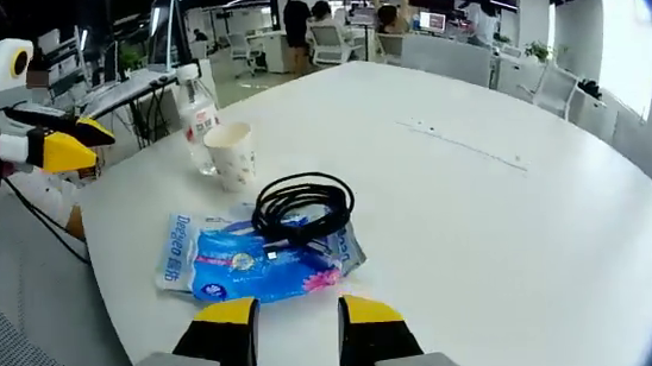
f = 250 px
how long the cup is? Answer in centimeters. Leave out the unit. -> 10.0
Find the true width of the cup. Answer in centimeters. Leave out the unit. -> 5.2
